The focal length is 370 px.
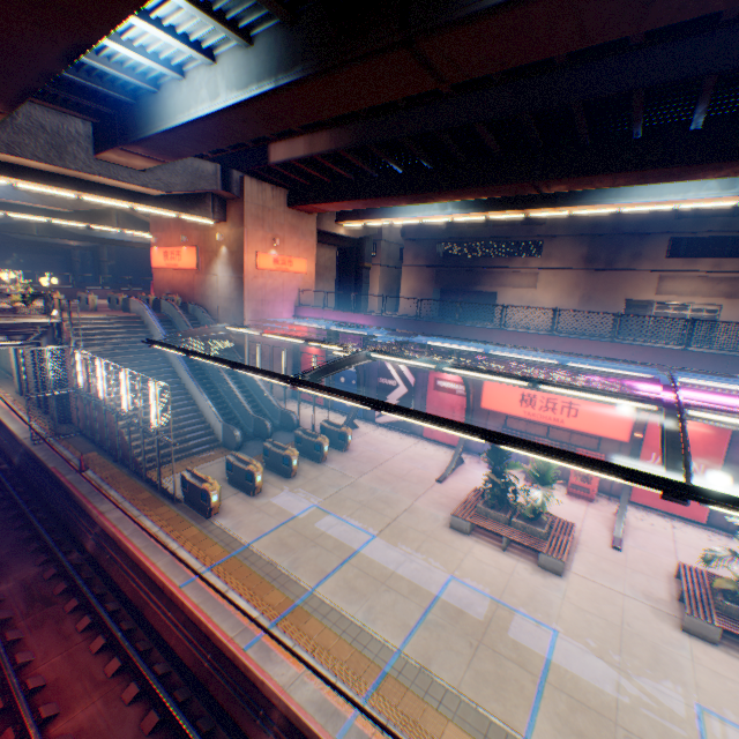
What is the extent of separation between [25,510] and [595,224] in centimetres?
4316

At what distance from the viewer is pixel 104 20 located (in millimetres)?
7688

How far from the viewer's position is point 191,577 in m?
11.1

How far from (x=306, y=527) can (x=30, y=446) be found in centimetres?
1567

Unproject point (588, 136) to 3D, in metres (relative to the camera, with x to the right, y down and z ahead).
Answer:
(8.97, -9.54, 15.15)

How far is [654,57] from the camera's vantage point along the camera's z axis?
36.6 feet

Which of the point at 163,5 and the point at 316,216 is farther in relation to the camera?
the point at 316,216

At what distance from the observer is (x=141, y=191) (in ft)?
63.6

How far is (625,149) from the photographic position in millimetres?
14539

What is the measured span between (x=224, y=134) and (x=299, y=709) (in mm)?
17032

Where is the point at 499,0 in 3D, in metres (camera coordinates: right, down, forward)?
(2.31, -6.57, 6.58)

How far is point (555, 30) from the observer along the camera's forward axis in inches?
282

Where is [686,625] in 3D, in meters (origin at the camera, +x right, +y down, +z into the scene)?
(8.79, 7.09, 10.24)

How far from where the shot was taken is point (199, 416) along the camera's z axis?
805 inches

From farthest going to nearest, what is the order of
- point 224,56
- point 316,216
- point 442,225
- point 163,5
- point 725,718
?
point 442,225 → point 316,216 → point 224,56 → point 163,5 → point 725,718

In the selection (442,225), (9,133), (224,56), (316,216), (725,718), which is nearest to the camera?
(725,718)

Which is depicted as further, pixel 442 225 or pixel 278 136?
pixel 442 225

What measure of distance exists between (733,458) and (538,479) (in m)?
8.15

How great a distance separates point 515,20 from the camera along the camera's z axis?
696 cm

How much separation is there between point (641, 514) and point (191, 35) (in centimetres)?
2368

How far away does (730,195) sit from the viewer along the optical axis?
661 inches

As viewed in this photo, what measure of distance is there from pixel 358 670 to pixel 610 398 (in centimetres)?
835

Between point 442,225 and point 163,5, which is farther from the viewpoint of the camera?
point 442,225
